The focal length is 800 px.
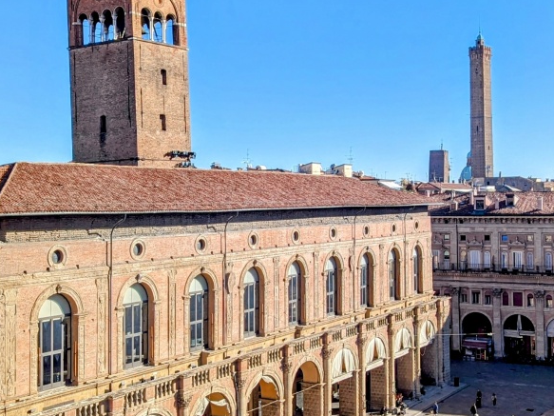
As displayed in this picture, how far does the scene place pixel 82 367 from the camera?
2988 centimetres

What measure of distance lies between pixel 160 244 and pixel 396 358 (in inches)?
965

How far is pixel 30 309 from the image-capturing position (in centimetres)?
2818

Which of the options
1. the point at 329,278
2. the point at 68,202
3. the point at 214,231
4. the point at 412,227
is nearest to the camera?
the point at 68,202

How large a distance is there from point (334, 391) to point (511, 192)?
1107 inches

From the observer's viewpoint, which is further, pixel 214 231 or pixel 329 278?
pixel 329 278

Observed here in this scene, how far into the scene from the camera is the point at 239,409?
121 feet

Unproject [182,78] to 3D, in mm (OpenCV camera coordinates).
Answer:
(-5554, -7705, 48316)

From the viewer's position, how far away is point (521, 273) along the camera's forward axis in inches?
2530

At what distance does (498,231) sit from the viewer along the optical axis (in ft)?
216

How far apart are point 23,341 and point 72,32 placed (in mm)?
24455

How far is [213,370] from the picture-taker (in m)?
35.4

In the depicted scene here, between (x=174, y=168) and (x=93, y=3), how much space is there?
1337cm

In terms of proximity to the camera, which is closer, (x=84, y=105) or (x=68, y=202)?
(x=68, y=202)

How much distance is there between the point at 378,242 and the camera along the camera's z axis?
49384mm

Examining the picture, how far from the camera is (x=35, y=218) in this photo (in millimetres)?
28267

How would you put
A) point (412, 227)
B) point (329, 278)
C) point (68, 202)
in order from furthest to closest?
point (412, 227) > point (329, 278) > point (68, 202)

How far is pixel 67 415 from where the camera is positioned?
28.9 meters

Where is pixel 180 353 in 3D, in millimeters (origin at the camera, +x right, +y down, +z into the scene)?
(-3988, 6043, 34225)

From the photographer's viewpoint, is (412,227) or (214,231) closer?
(214,231)

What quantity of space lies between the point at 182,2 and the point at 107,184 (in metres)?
18.9

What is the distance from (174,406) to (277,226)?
10.6 m

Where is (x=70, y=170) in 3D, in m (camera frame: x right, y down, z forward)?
(-8.25, -1.51, 33.27)
